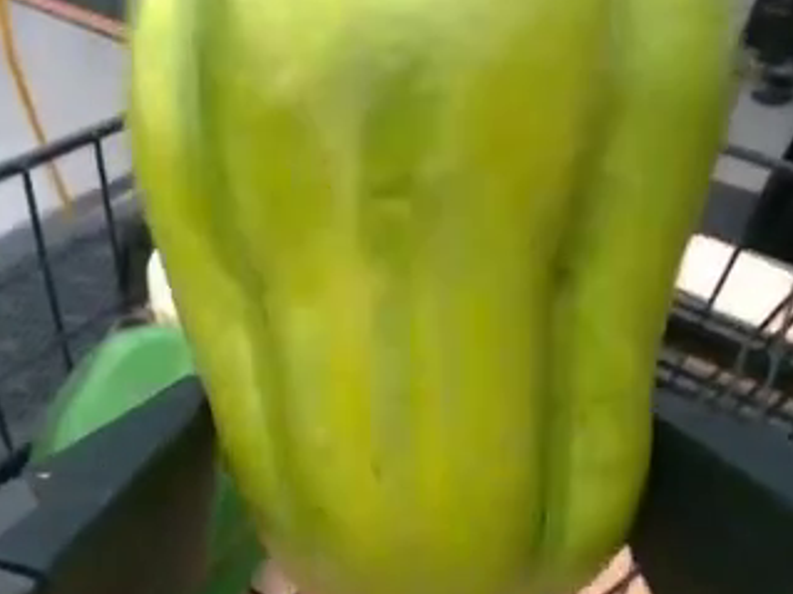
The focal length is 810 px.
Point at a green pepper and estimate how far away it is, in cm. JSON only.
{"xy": [433, 205], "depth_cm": 6.9}
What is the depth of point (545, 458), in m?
0.084
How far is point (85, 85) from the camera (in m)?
2.450
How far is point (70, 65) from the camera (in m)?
2.552
